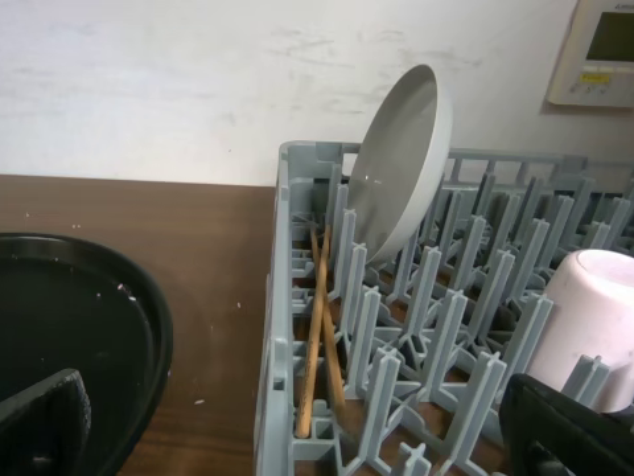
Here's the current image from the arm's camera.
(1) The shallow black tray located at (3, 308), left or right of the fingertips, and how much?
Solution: 244 millimetres left, approximately.
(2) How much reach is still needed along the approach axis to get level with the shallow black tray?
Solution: Close to 230 millimetres.
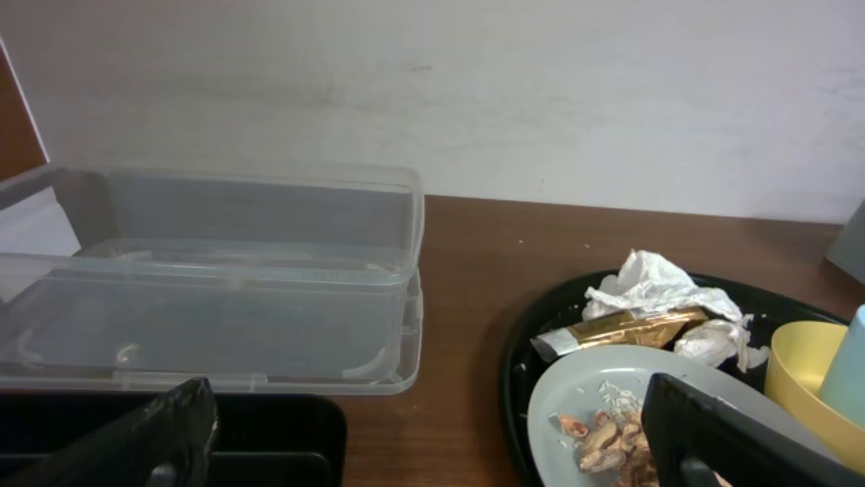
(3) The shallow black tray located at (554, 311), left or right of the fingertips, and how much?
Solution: 109 millimetres right, approximately.
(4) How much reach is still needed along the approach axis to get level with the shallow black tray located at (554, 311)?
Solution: Close to 258 millimetres.
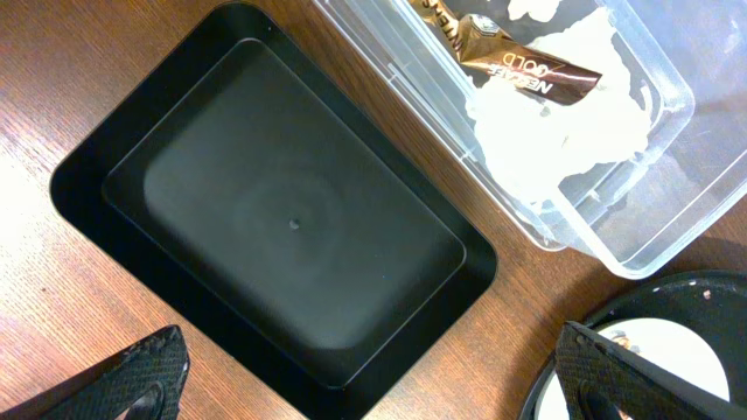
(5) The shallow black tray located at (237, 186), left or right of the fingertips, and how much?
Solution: 105 millimetres left, approximately.
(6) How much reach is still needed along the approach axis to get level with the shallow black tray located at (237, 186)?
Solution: Close to 199 millimetres.
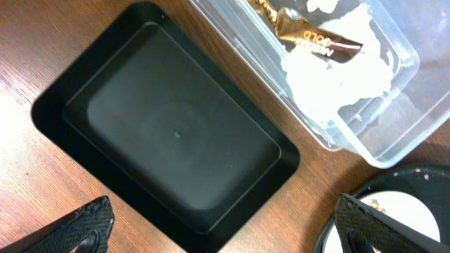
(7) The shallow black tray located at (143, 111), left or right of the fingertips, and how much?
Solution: 105 millimetres left, approximately.
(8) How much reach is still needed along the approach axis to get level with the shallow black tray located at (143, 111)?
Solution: Close to 200 millimetres.
